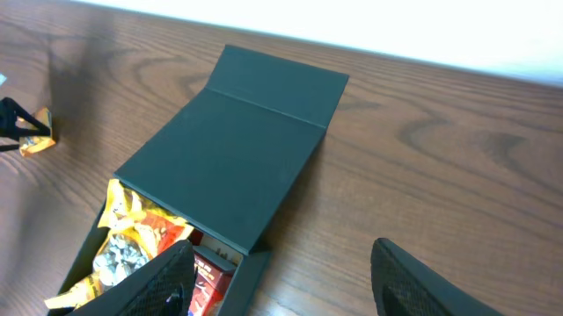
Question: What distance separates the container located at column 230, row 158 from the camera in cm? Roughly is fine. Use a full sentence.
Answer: Looking through the camera, the container located at column 230, row 158 is about 35 cm away.

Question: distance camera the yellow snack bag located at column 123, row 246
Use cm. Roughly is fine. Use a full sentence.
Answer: The distance from the camera to the yellow snack bag located at column 123, row 246 comes out to 34 cm.

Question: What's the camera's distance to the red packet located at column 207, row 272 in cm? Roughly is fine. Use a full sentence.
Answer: The depth at the red packet located at column 207, row 272 is 29 cm.

